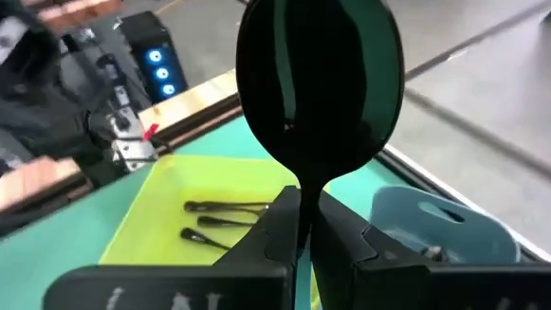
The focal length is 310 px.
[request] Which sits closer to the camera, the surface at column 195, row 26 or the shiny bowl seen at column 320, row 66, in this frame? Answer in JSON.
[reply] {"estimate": "shiny bowl seen at column 320, row 66"}
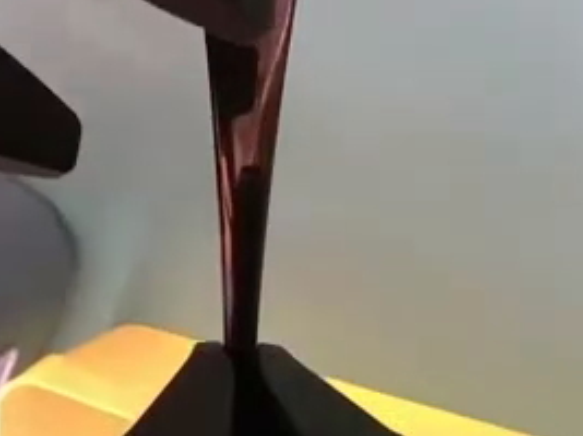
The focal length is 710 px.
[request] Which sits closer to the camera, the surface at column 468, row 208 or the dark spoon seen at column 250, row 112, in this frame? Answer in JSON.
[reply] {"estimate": "dark spoon seen at column 250, row 112"}
